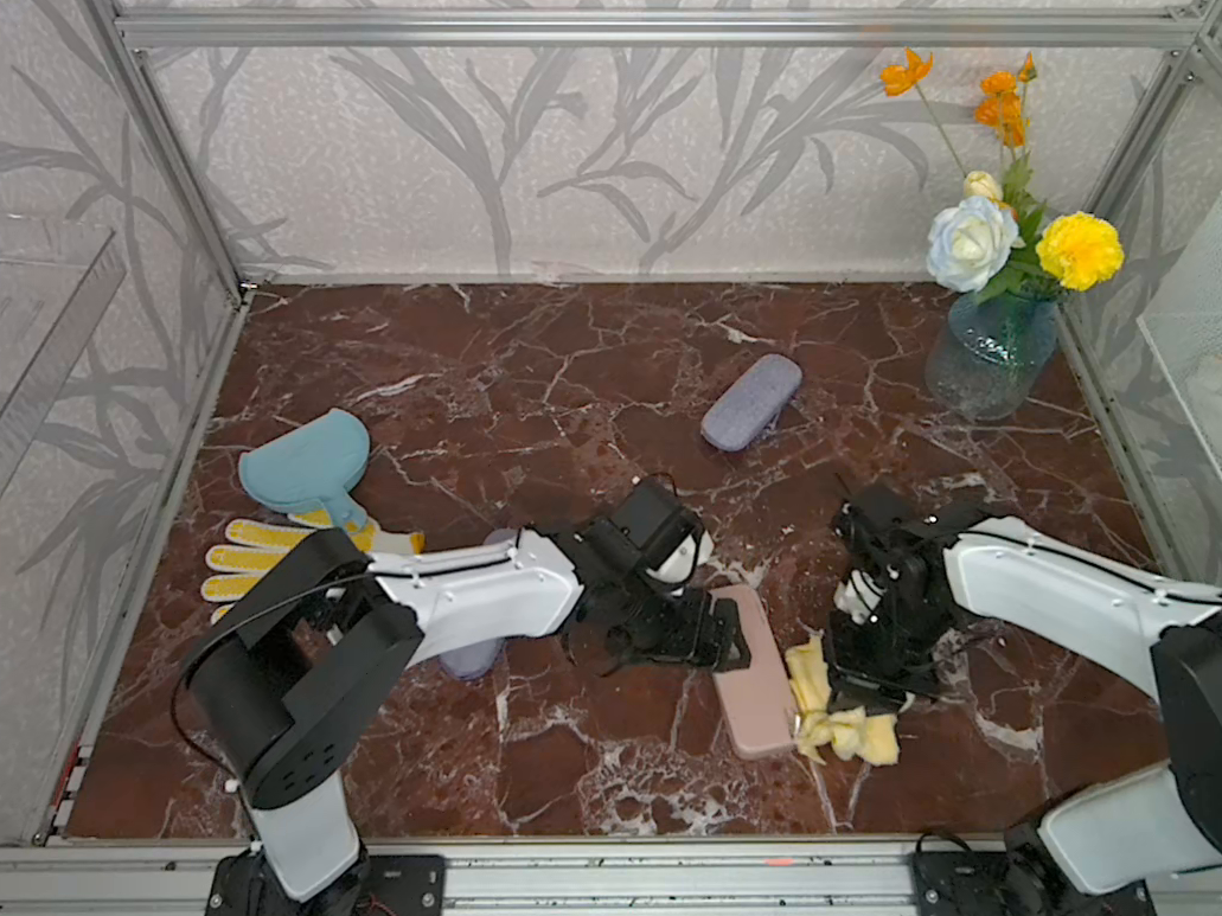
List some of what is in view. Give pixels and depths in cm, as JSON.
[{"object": "glass flower vase", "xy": [989, 351], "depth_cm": 100.9}, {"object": "aluminium front rail", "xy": [505, 908], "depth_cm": 76.8}, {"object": "artificial flower bouquet", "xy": [1031, 262], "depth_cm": 86.2}]
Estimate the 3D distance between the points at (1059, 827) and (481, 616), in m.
0.449
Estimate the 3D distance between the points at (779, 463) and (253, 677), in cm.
69.5
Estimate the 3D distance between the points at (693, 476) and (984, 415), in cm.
37.0
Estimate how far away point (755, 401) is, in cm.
105.9
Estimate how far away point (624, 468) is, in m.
1.040
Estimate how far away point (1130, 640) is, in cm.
49.9
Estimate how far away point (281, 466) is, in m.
1.031
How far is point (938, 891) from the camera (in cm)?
74.9
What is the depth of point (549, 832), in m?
0.794
